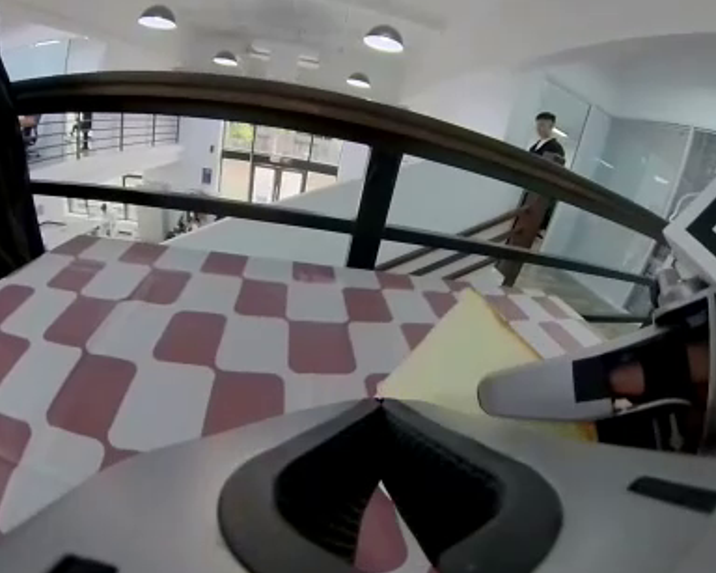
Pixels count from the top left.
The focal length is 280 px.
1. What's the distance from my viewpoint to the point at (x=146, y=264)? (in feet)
It's 1.2 ft away.
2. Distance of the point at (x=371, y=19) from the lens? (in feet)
That's 11.3 ft.
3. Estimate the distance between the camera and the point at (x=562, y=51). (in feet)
Maybe 4.9 ft.
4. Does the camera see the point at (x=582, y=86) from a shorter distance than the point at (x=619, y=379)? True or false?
False
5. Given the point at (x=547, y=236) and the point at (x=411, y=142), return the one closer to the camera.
Pretty sure it's the point at (x=411, y=142).
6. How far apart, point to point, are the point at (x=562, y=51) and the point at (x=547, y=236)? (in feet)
Straight line: 7.0 ft.
